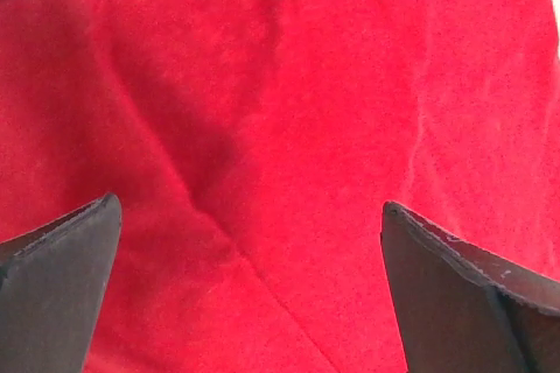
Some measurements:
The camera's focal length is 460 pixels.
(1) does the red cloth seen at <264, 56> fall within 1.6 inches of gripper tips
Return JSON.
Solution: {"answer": false}
